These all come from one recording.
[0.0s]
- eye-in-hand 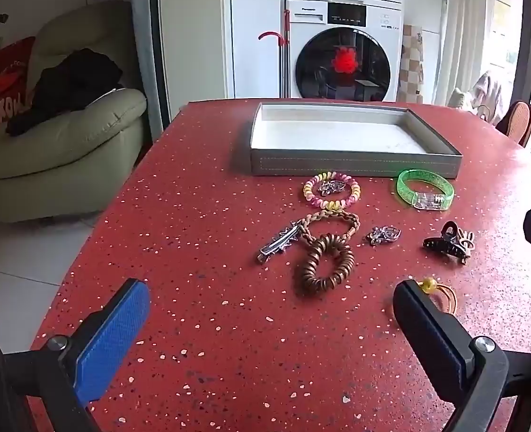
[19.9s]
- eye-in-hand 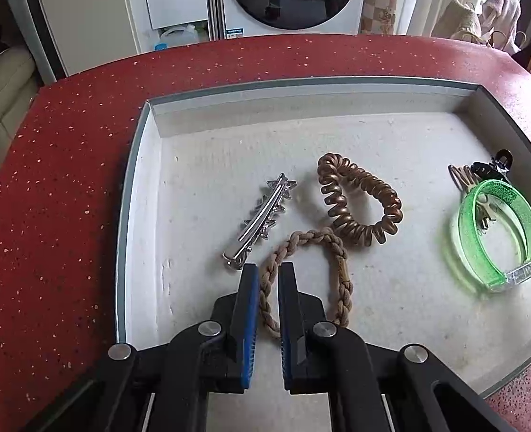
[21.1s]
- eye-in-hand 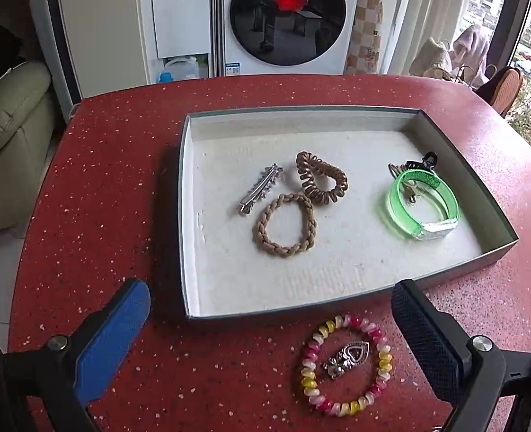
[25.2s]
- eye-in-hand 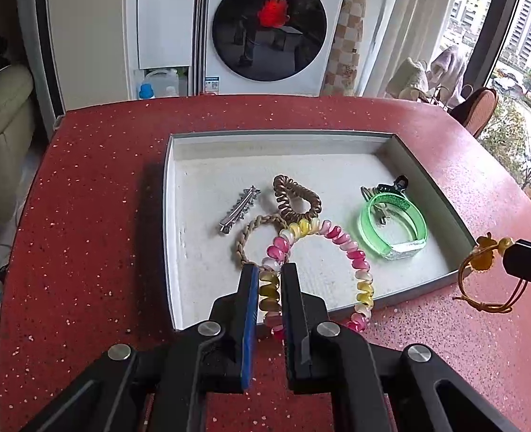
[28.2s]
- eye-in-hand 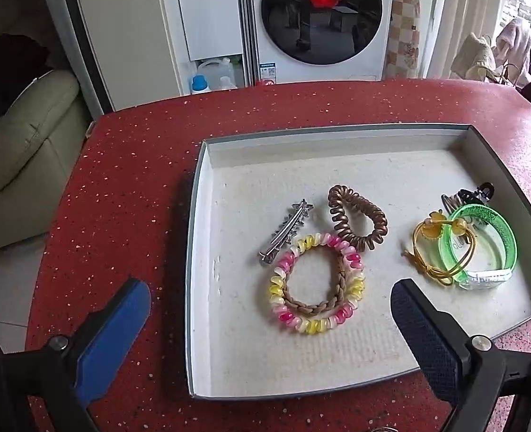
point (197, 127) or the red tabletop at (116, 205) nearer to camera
The red tabletop at (116, 205)
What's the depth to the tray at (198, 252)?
Approximately 0.207 metres
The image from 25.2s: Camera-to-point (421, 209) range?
Approximately 0.311 metres
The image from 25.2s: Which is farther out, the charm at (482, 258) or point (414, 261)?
Point (414, 261)
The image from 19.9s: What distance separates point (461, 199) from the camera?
Approximately 0.168 metres
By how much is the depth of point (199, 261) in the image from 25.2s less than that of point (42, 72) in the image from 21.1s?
0.426 metres
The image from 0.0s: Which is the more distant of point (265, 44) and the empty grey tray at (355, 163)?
Point (265, 44)
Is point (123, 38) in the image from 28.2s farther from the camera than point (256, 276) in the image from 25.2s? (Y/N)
Y
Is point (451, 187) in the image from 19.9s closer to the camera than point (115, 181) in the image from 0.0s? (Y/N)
Y
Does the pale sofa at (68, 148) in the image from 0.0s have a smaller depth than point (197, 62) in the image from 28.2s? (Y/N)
Y
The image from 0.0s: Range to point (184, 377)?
Approximately 0.164 metres
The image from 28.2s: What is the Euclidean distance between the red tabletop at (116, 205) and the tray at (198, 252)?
Approximately 0.121 metres
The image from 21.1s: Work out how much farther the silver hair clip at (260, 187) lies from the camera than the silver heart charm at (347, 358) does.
Approximately 0.083 metres
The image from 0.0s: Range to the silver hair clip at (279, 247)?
Approximately 0.249 metres
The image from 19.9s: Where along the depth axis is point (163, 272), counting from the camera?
Approximately 0.148 metres
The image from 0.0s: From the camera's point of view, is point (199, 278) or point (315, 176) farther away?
Point (315, 176)
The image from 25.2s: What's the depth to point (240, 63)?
Approximately 1.132 metres
